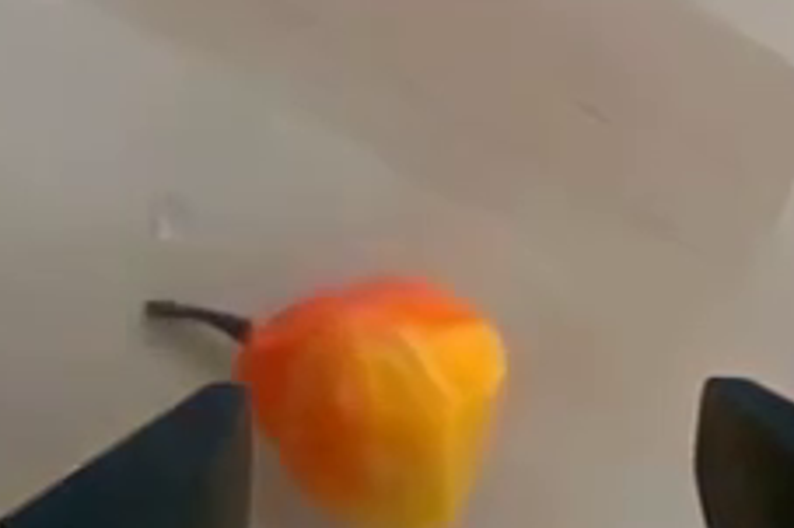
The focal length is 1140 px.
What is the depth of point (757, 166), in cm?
17.2
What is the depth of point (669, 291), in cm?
16.8
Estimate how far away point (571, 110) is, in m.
0.17
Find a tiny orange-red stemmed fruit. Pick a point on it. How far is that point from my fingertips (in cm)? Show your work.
Where the fingertips would meet: at (502, 443), depth: about 10.9 cm
Tiny orange-red stemmed fruit: at (372, 365), depth: about 13.5 cm
Forward = object depth - fingertip depth = 13.5 - 10.9 = 2.6 cm
Right of the fingertips: about -1.3 cm
Down from the fingertips: about -0.5 cm
Total distance = sqrt(forward^2 + right^2 + down^2) = sqrt(2.6^2 + (-1.3)^2 + (-0.5)^2) = 2.9 cm
